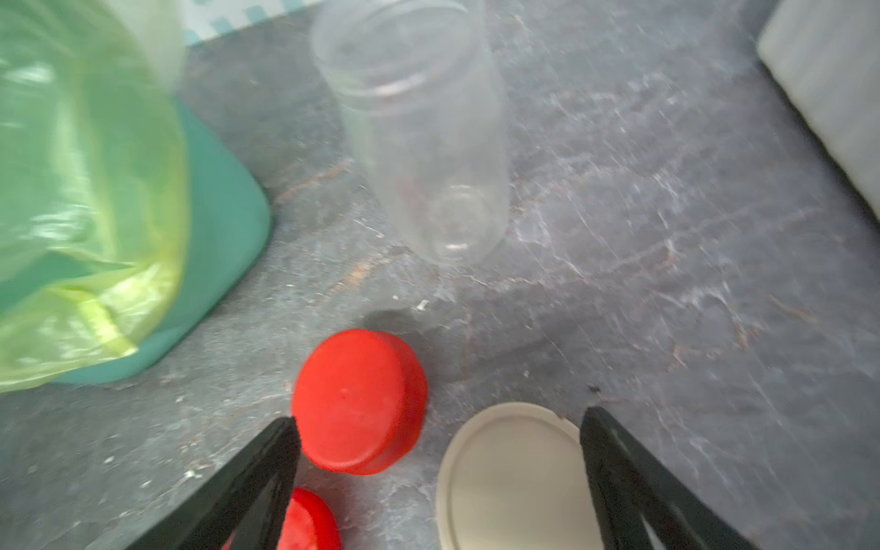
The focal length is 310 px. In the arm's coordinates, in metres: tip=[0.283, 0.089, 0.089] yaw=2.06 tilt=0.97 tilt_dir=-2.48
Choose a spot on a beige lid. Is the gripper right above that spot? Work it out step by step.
Beige lid: pixel (514, 476)
Spot straight below the gripper: (470, 442)
Error right in the picture ≈ 0.020 m
Error up in the picture ≈ -0.013 m
Picture right, in the arm's axes = (cos(yaw), sin(yaw)) = (cos(2.06), sin(2.06)) = (-0.470, 0.883)
Picture up, in the arm's axes = (-sin(yaw), cos(yaw)) = (-0.883, -0.470)
Move = error right * picture right + error up * picture up = 0.020 * (-0.470, 0.883) + (-0.013) * (-0.883, -0.470) = (0.002, 0.024) m
Goal = tip + move = (0.283, 0.089) + (0.002, 0.024) = (0.285, 0.113) m
Length of the move = sqrt(0.002^2 + 0.024^2) = 0.024 m
Lined up (within 0.02 m)? 0.024 >= 0.02, so no
